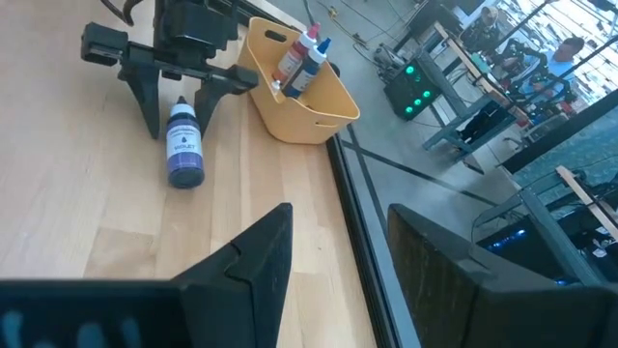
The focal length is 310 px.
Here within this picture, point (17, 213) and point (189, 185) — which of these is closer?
point (17, 213)

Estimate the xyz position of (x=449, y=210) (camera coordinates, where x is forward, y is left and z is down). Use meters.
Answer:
(2.582, -1.164, 0.314)

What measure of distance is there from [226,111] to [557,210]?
265.5 centimetres

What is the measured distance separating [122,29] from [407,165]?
2.470 metres

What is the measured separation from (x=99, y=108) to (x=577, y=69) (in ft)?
13.567

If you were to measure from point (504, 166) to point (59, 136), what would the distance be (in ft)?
14.718

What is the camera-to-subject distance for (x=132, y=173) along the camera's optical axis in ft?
0.953

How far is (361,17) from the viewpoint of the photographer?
3933 mm

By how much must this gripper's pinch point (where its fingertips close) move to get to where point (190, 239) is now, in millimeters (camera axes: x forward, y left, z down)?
(177, 118, 43)

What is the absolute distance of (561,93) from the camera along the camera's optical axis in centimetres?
317.4

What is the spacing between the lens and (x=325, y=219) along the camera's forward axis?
16.14 inches

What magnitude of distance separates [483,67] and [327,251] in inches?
126.73

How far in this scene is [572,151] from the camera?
3176 mm

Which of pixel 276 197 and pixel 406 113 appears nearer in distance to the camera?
pixel 276 197

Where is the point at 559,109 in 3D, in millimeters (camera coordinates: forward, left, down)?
(3257, -2635, -654)

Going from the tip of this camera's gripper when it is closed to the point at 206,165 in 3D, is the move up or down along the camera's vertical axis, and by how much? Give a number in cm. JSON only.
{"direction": "up", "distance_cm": 2.6}

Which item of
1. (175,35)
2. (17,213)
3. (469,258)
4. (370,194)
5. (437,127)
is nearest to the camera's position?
(469,258)

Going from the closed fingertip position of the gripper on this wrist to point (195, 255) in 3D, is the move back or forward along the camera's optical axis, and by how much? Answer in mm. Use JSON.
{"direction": "forward", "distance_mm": 171}

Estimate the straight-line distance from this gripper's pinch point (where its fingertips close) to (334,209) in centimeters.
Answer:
32.6

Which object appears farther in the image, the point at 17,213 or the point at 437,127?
the point at 437,127

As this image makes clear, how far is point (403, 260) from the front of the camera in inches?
3.59

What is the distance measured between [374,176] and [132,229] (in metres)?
2.037

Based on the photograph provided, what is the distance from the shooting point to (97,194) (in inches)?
10.25

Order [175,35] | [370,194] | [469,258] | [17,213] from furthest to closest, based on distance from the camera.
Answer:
1. [370,194]
2. [175,35]
3. [17,213]
4. [469,258]

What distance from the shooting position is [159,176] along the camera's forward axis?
0.306 metres

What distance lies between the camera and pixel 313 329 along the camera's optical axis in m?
0.304

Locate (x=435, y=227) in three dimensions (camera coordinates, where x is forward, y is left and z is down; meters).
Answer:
(0.087, -0.035, 0.015)
